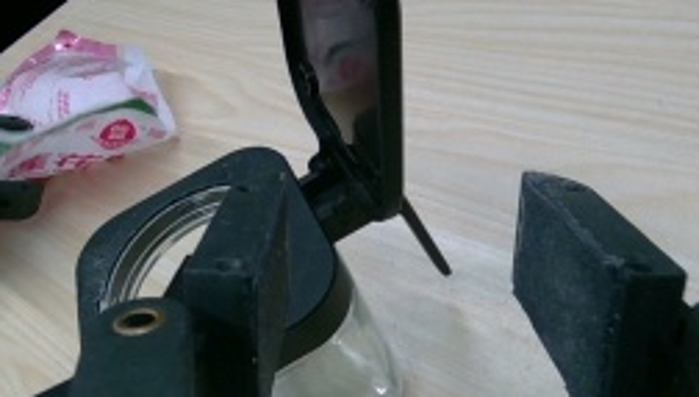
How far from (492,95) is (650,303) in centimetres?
23.7

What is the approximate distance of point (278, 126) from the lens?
13.10 inches

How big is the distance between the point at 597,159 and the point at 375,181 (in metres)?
0.15

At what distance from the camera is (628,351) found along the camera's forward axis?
0.07m

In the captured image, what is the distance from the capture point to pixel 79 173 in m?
0.36

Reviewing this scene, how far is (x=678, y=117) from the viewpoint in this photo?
25.4cm

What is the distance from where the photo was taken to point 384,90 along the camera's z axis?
11.6cm

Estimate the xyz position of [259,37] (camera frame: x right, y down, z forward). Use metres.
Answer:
(-0.060, -0.108, 0.401)

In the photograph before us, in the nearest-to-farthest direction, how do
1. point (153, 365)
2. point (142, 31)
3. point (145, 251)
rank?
point (153, 365) < point (145, 251) < point (142, 31)

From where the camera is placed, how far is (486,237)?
0.802ft

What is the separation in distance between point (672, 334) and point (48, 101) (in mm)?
353

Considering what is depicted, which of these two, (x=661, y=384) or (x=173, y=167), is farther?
(x=173, y=167)

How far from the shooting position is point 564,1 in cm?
32.8

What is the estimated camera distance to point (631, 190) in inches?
9.38

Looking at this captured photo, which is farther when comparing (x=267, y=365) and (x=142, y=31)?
(x=142, y=31)

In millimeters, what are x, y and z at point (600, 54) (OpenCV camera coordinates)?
(123, -71, 293)

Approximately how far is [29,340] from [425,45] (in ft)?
0.83

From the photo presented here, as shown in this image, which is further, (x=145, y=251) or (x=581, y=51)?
(x=581, y=51)

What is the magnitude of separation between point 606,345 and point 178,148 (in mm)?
306

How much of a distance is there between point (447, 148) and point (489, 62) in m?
0.06

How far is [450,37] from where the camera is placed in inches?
13.29

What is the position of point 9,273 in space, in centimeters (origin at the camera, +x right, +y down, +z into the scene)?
(-18.1, 4.0, 32.1)

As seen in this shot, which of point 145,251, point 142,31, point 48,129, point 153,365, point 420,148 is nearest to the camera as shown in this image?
point 153,365
